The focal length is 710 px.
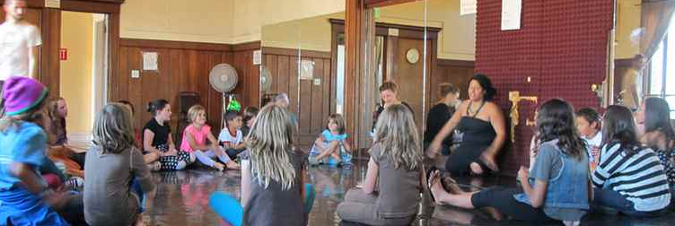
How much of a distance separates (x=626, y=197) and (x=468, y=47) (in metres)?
3.60

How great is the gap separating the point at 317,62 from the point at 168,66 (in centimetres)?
330

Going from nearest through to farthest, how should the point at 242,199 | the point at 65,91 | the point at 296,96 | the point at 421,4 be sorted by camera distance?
the point at 242,199 → the point at 421,4 → the point at 296,96 → the point at 65,91

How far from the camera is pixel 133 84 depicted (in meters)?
12.8

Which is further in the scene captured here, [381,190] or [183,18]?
[183,18]

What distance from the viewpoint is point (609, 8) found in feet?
22.6

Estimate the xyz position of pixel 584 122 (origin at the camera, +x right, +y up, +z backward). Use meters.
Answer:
(1.92, -0.07, -5.57)

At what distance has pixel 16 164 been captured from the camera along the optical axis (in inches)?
146

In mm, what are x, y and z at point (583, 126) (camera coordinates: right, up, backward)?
(1915, -108, -5572)

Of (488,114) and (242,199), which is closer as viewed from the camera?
(242,199)

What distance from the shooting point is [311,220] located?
4.75 metres

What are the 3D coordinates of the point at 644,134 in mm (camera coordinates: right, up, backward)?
(2324, -166, -5423)

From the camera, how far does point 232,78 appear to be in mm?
13109

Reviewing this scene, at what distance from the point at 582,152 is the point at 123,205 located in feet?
8.98

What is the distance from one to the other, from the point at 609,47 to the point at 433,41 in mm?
2382

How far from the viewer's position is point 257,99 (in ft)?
42.3

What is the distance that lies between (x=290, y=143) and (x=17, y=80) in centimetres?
153

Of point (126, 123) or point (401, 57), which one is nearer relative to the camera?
point (126, 123)

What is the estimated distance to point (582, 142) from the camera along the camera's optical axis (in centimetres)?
446

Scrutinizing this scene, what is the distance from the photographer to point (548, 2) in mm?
7403

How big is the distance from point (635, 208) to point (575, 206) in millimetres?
843

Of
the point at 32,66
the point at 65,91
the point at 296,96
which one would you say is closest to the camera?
the point at 32,66

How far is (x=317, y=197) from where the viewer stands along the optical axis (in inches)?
228
